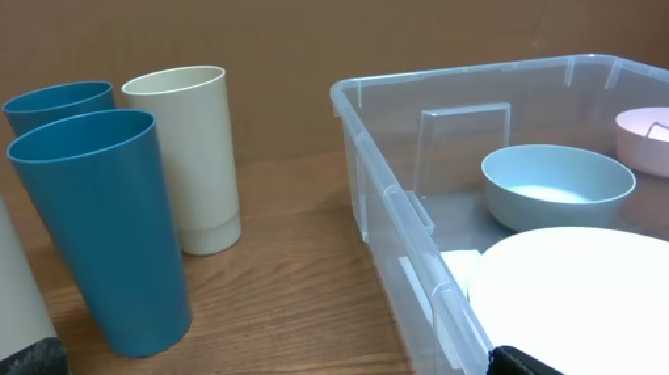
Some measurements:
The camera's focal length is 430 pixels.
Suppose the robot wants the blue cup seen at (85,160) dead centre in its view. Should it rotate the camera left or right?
left
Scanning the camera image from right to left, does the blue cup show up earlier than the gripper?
no
